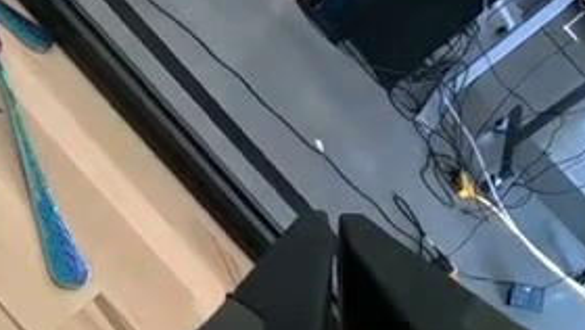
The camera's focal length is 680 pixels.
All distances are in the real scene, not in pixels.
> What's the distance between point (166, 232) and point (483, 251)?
About 2.00m apart.
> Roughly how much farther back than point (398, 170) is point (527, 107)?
About 0.79m further away.
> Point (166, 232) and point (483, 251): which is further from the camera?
The farther one is point (483, 251).
